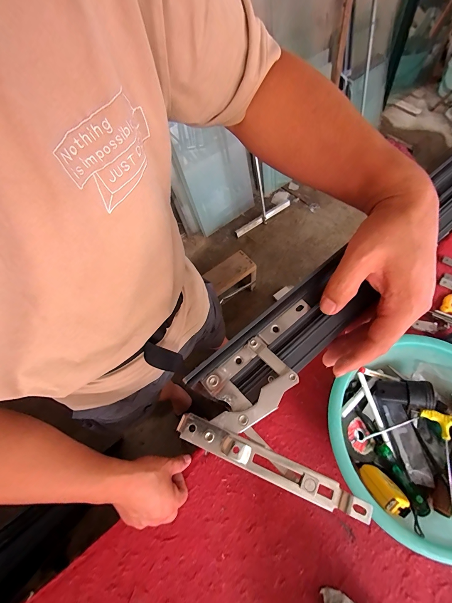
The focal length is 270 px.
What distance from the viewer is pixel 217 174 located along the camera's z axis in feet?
6.637

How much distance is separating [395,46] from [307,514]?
293.0 centimetres

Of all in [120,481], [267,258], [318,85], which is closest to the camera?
[318,85]

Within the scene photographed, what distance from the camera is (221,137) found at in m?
1.934

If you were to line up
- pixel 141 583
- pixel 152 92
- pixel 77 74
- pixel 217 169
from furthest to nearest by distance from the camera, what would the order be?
pixel 217 169, pixel 141 583, pixel 152 92, pixel 77 74

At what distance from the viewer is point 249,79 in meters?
0.274

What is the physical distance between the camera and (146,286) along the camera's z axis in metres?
0.306

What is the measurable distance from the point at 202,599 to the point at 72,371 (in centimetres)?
44.4

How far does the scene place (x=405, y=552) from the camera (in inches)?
17.65

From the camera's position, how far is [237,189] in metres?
1.955

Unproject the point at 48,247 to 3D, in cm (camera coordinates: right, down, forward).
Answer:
(-14.2, -4.3, 21.2)

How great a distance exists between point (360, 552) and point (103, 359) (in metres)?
0.537

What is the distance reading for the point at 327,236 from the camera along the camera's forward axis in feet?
5.707

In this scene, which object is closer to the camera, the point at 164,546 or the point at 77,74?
the point at 77,74

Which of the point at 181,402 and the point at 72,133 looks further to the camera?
the point at 181,402

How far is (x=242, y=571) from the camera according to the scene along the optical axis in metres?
0.445

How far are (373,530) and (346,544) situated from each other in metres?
0.053

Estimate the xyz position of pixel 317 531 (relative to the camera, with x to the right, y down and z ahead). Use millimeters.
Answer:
(165, 413, 477)

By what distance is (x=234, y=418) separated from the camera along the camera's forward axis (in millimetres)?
230

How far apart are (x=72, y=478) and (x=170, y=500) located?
0.532 feet

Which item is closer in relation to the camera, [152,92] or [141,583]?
[152,92]

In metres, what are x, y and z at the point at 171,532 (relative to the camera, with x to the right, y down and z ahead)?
(-0.095, 0.403, 0.463)

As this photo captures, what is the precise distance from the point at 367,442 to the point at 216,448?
0.412 m
